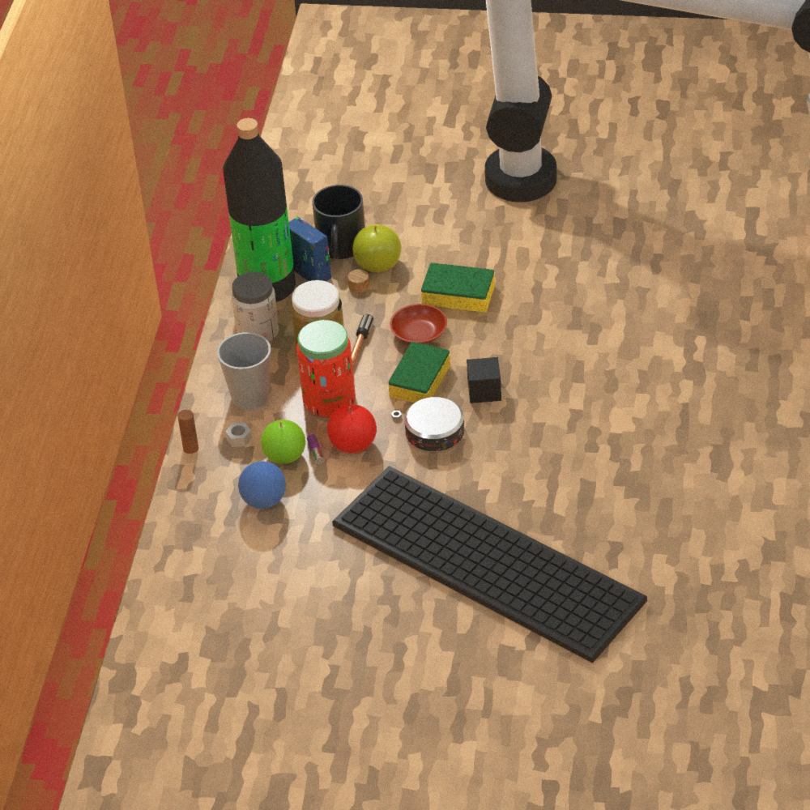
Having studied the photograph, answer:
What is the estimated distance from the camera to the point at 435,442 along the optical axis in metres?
3.388

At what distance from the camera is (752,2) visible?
11.520 feet

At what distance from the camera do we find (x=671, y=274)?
365.6 cm

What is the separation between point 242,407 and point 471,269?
1.399ft

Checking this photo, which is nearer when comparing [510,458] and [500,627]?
[500,627]

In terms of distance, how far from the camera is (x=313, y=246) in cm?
362.1

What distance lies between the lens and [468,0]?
164.46 inches

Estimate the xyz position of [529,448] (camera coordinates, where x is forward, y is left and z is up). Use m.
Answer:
(3.402, -0.178, -0.062)

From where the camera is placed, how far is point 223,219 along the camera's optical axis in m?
5.056

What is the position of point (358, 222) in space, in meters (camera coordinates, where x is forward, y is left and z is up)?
(3.692, 0.072, 0.283)

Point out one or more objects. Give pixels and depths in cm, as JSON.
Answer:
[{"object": "cylinder", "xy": [188, 431], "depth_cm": 339.9}, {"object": "box", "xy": [309, 251], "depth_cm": 363.6}]

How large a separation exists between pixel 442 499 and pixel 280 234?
1.730 ft

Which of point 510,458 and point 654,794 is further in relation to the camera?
point 510,458

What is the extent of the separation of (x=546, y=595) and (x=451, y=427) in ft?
1.090

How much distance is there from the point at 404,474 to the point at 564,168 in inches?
29.05

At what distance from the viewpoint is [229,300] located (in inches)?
144.36

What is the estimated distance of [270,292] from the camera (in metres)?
3.538

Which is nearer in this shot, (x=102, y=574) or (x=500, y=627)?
(x=500, y=627)
